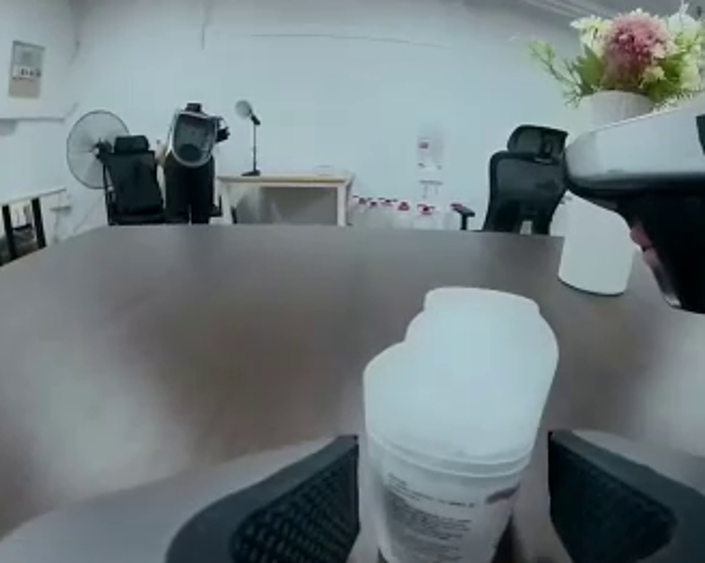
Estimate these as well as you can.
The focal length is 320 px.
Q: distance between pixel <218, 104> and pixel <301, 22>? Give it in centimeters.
About 107.3 cm.
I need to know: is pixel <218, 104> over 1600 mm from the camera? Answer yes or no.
Yes.
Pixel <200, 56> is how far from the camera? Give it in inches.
About 109.7 in.
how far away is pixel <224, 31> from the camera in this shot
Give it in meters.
About 2.700 m.
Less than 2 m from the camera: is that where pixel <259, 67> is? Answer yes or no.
No.
